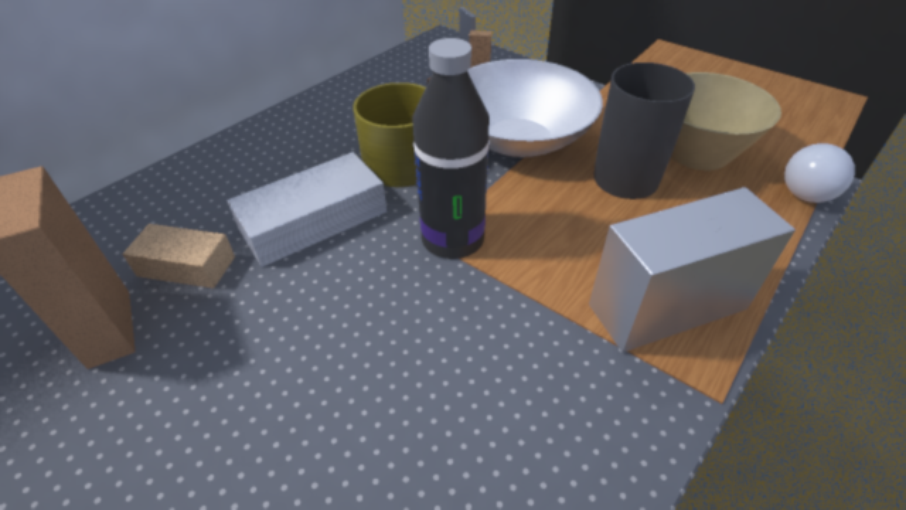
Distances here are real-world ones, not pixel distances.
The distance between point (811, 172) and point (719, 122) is 12.9 cm.
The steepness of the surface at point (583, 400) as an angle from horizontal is 0 deg.
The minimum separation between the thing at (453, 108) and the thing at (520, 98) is 6.4 cm.
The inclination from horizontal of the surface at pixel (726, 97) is 68 deg.
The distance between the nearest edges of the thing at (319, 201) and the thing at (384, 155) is 1.1 cm.
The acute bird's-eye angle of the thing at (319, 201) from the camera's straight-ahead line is 56 deg.
